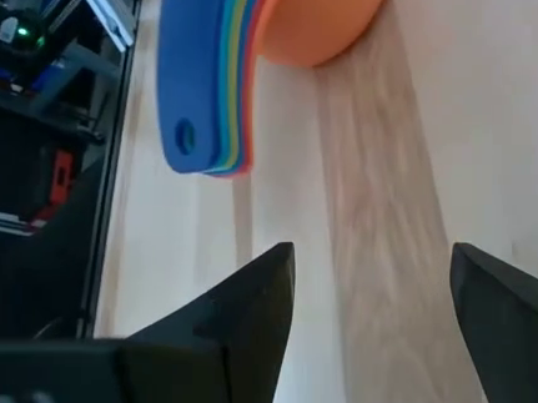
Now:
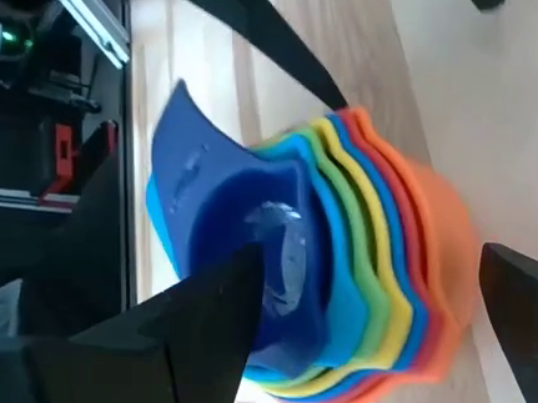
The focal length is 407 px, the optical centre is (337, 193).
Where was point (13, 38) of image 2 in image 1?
[26, 33]
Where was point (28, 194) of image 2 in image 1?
[16, 218]
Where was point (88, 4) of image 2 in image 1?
out of view
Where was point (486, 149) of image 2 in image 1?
[468, 68]
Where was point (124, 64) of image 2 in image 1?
[126, 50]
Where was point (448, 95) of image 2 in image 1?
[433, 27]
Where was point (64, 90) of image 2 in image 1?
[71, 120]
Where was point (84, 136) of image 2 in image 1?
[83, 166]
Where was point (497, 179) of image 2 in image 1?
[478, 94]
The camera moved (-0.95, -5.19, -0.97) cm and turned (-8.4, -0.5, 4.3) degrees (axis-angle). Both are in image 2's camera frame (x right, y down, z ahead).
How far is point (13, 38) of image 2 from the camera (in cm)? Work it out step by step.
Match in image 1: (26, 33)
Lens distortion: too large to triangulate
Depth by eye ≈ 43.7 cm
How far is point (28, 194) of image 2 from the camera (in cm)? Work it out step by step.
Match in image 1: (16, 218)
Lens distortion: too large to triangulate
Depth by eye ≈ 172.9 cm
